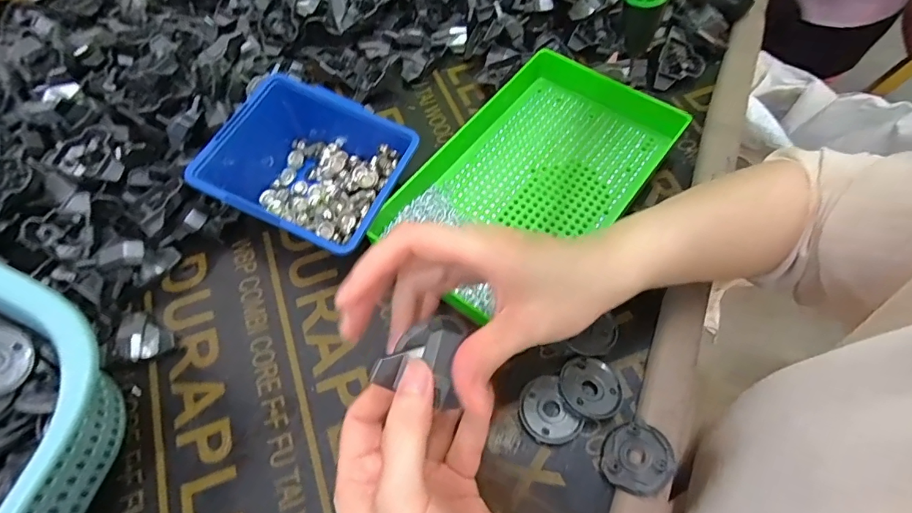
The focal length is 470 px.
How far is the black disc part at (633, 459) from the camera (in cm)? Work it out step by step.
Endpoints: (599, 465), (677, 465)
Actual size ≈ 4.9 cm
Size in the image = 677 - 599 = 78 px
Depth = focal length · actual size / size in the image = 470 · 4.9 / 78 = 29.5 cm
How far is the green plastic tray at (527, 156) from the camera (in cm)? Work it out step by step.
Endpoints: (367, 234), (690, 117)
Actual size ≈ 28.3 cm
Size in the image = √((690 - 367)² + (234 - 117)²) = 344 px
Depth = focal length · actual size / size in the image = 470 · 28.3 / 344 = 38.7 cm
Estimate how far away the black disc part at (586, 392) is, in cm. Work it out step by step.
Endpoints: (559, 388), (621, 388)
Actual size ≈ 4.3 cm
Size in the image = 621 - 559 = 62 px
Depth = focal length · actual size / size in the image = 470 · 4.3 / 62 = 32.6 cm
